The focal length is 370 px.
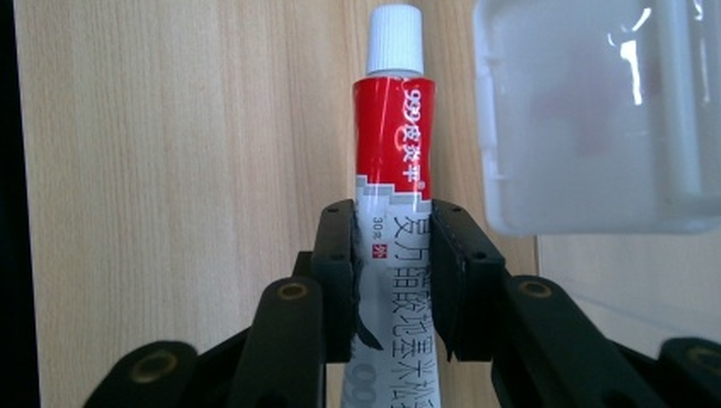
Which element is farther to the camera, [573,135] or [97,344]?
[97,344]

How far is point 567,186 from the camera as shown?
87 mm

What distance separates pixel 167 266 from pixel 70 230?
1.65 inches

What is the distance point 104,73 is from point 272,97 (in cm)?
7.0

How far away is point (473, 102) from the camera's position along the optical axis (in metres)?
0.156

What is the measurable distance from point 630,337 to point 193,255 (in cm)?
18.5

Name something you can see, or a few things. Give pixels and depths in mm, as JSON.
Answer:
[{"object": "box", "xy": [597, 119], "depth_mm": 83}]

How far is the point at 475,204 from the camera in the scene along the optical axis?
155mm

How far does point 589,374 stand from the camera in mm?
51

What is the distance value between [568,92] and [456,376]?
0.386 feet

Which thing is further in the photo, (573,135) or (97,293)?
(97,293)

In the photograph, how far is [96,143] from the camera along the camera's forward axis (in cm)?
15.0

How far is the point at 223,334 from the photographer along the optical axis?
149mm

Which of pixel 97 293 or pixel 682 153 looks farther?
pixel 97 293

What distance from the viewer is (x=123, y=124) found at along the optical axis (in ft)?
0.495

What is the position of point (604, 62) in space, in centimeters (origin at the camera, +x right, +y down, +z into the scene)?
(5.5, -3.2, 8.2)

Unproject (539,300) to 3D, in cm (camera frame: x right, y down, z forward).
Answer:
(3.3, 1.8, 6.7)

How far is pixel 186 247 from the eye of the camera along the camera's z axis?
15.0 cm
